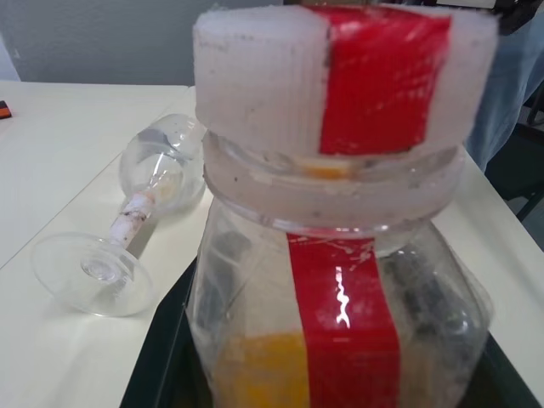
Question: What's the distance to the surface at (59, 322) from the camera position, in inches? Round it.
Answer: Somewhere near 9 in.

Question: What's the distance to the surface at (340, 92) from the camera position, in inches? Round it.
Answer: Somewhere near 4 in.

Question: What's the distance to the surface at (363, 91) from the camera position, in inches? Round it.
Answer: Somewhere near 4 in.

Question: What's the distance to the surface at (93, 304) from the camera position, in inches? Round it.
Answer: Somewhere near 9 in.

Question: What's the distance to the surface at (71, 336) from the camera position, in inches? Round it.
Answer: Somewhere near 8 in.

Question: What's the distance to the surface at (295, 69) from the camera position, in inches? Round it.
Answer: Somewhere near 3 in.

